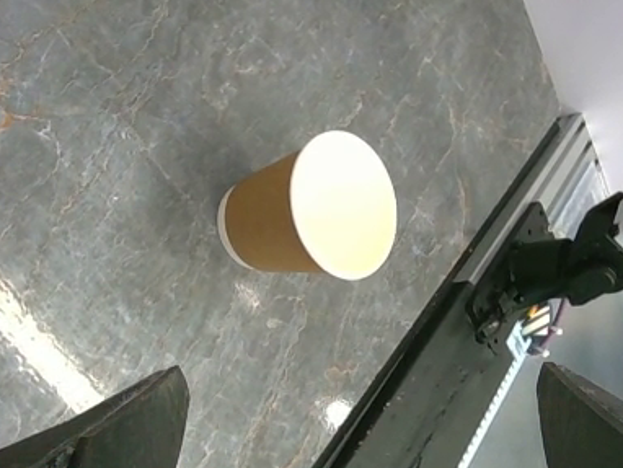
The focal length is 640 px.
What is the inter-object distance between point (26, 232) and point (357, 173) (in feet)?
0.612

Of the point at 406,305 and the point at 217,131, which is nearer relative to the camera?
the point at 217,131

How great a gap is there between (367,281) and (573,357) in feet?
1.261

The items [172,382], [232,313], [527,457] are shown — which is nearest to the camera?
[172,382]

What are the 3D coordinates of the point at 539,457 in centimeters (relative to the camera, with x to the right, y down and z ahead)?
(25.7, 25.2, 68.2)

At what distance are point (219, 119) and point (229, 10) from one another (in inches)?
3.15

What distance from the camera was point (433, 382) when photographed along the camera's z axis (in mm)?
566

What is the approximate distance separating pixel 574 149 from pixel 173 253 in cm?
62.8

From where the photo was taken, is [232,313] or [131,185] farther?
[232,313]

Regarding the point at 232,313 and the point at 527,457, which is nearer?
the point at 232,313

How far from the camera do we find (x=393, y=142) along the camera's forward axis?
0.573 metres

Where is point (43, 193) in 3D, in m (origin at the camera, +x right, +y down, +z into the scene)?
(-0.143, -0.021, 0.357)

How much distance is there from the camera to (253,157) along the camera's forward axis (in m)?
0.460

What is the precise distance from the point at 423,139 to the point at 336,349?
22.7 cm

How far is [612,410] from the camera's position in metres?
0.103

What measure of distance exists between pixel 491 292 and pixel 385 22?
0.917ft

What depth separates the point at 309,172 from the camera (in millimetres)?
366

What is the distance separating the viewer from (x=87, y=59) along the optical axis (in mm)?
386

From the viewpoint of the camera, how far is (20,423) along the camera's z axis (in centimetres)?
33.0

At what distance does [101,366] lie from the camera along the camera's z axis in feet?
1.194

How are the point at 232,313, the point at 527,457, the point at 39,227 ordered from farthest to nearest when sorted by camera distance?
the point at 527,457, the point at 232,313, the point at 39,227

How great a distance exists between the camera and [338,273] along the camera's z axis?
372mm

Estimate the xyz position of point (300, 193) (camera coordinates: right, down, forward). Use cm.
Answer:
(-0.5, -2.2, 36.0)
